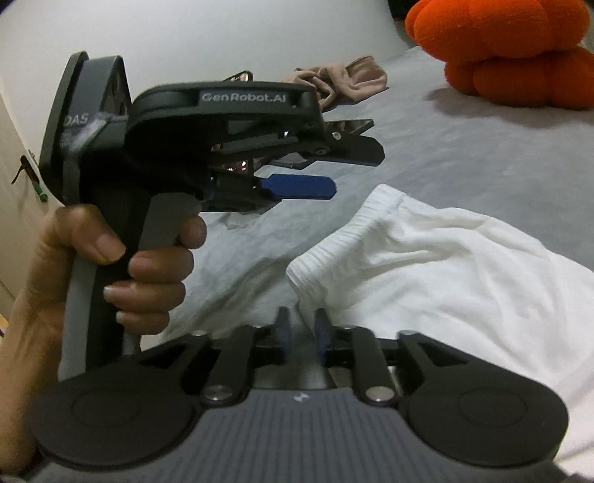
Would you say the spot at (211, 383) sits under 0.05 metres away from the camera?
no
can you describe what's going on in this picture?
a hand on the left is holding a black gripper device over a grey fabric surface, with another pair of dark jaws along the bottom edge. a white piece of cloth with a ribbed edge is spread out on the right. there's a puffy orange item at the top right and a crumpled brownish cloth further back.
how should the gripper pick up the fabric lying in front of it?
pinch the ribbed edge gently
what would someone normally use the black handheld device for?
it's for gripping and picking things up by hand.
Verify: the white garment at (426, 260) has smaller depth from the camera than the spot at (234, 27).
yes
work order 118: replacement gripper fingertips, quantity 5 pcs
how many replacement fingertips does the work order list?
5 pcs
